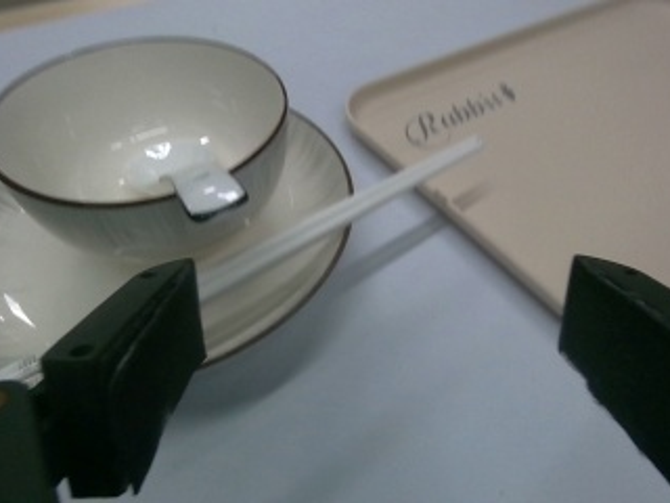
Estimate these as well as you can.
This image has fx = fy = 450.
depth from camera for point 300,267 Answer: 20.7 centimeters
the depth at the bowl near 135,135? Answer: 22.4 centimeters
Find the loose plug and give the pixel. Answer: Loose plug not found
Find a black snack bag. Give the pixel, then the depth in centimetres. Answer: Can't see any black snack bag
what depth is point 153,135 at Answer: 22.7 centimeters
